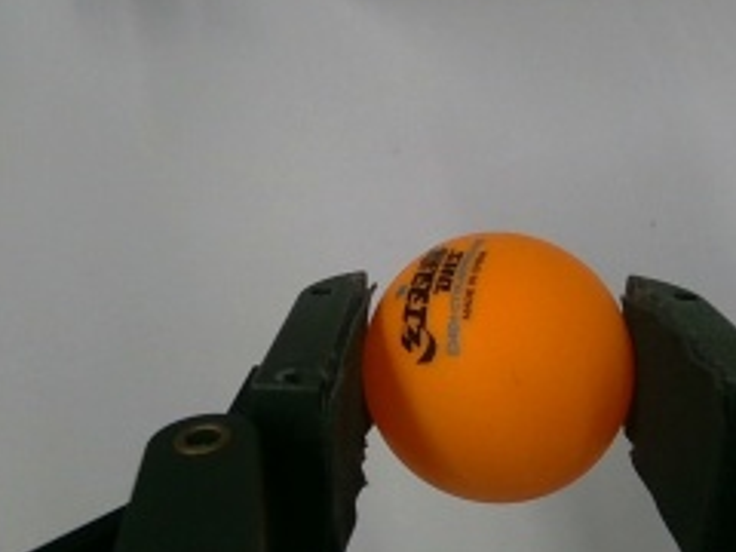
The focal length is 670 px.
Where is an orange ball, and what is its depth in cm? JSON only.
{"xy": [498, 345], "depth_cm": 8.0}
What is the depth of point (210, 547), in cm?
5.4
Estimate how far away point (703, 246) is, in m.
0.254
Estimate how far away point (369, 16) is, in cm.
29.3
